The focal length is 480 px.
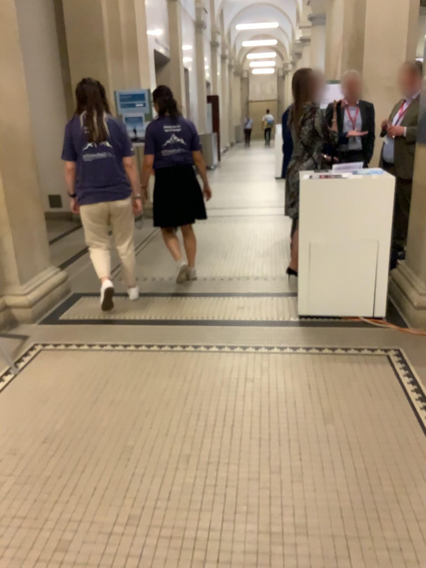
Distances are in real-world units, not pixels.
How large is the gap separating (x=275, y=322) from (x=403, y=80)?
107 inches

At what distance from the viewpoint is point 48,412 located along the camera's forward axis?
2434 millimetres

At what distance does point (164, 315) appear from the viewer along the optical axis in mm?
3590

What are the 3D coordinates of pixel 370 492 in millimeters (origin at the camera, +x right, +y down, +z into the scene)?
(611, 828, 1833)

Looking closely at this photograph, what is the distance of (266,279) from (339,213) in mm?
1158

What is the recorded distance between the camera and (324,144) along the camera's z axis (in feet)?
13.2

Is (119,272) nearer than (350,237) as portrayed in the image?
No

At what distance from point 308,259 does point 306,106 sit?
1.37 meters

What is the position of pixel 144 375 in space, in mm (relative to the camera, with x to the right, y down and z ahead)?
(-396, 567, 2773)

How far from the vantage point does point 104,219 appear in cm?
366

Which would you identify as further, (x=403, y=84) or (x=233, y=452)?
(x=403, y=84)

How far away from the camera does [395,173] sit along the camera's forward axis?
14.8 ft

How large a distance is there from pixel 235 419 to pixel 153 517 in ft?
2.19

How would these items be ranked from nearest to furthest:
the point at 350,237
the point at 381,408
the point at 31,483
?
the point at 31,483, the point at 381,408, the point at 350,237

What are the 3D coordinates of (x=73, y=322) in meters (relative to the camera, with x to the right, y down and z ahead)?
(-1.03, 0.33, 3.53)

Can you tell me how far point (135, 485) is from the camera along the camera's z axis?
1.92m

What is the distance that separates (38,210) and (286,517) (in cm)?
301

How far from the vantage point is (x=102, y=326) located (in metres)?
3.44

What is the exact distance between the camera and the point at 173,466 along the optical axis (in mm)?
2020

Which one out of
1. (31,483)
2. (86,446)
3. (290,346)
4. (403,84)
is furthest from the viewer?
(403,84)

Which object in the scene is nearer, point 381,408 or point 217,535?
point 217,535

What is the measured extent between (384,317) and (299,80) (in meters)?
1.99

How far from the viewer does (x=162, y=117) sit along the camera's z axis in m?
3.97
